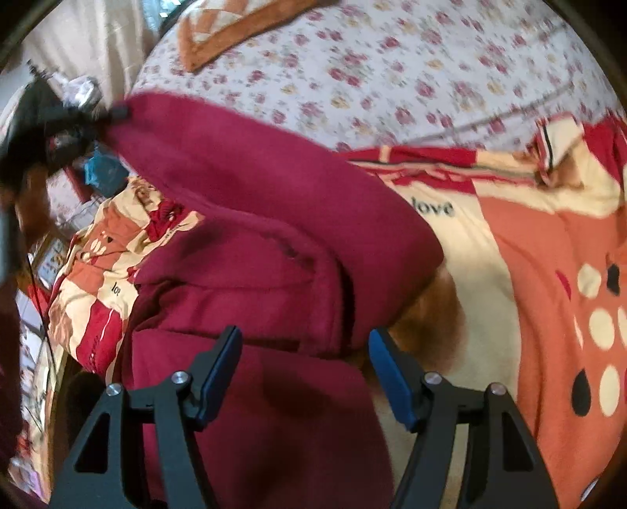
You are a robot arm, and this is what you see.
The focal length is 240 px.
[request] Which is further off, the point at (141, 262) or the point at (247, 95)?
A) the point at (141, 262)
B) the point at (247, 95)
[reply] A
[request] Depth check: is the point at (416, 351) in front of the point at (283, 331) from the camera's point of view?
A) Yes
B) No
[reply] A
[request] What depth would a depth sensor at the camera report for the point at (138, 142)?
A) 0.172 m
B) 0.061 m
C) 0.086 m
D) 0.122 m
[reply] A
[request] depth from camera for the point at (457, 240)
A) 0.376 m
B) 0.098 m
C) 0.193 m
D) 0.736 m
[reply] C
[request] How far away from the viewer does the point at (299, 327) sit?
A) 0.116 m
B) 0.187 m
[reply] B
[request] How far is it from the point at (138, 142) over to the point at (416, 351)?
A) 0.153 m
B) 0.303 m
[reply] B
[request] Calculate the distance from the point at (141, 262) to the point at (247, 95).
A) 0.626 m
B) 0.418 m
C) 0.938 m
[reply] B
